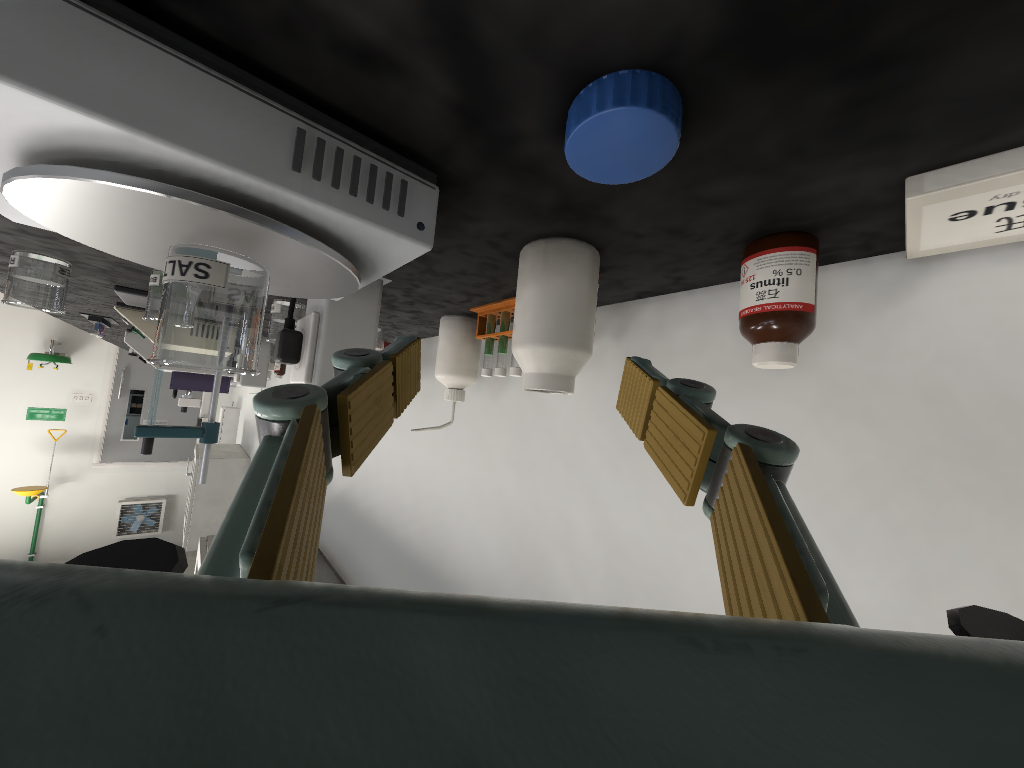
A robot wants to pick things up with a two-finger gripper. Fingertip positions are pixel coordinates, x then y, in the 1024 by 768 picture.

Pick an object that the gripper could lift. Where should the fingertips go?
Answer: [[546, 131], [704, 117]]

